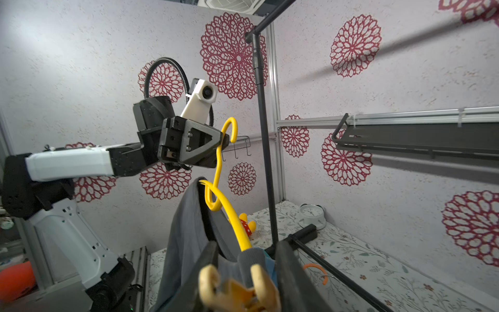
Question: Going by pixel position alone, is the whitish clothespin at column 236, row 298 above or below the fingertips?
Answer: Below.

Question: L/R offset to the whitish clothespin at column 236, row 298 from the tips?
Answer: Left: 5 mm.

